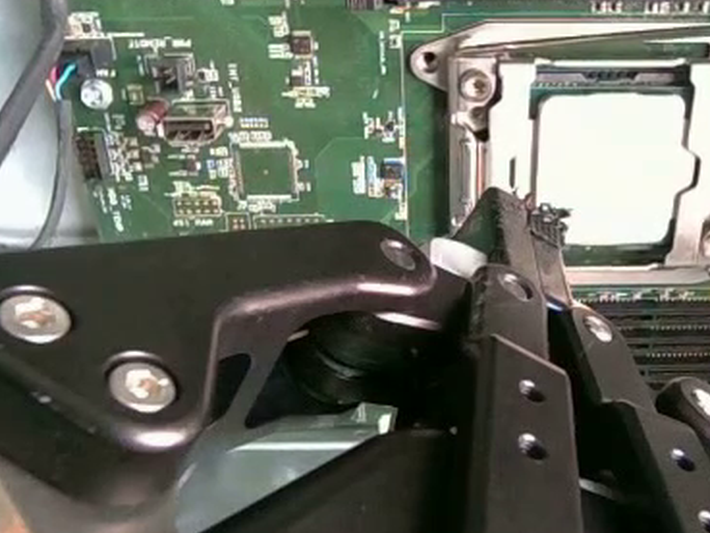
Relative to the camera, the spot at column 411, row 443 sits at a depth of 0.09 m.
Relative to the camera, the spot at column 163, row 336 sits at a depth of 0.08 m.
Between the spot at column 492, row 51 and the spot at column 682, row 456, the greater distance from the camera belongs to the spot at column 492, row 51.
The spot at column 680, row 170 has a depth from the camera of 0.20 m.
